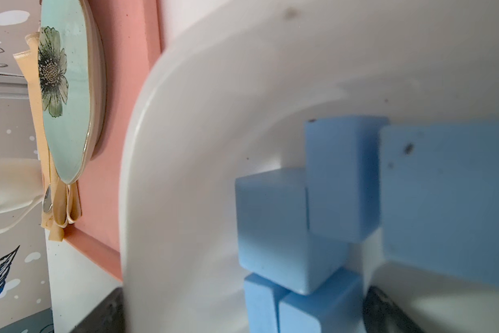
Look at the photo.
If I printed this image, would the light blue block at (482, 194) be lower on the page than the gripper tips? no
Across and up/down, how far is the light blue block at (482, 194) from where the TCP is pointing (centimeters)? right: 4.4 centimeters, up: 5.7 centimeters
